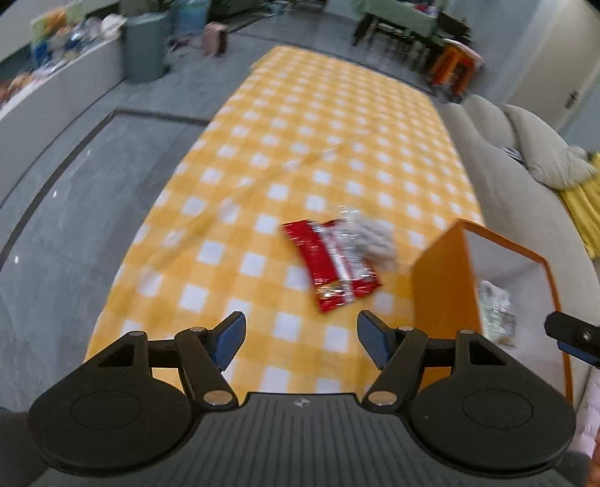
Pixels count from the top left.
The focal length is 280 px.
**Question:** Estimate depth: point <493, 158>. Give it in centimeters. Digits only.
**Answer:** 75.6

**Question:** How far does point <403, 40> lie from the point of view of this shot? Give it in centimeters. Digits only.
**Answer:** 270.0

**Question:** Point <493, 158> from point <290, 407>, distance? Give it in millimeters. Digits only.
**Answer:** 1024

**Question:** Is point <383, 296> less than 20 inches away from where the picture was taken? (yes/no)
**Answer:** Yes.

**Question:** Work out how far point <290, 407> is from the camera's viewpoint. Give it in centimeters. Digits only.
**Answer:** 5.8

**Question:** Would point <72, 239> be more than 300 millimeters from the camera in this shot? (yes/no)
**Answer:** Yes.

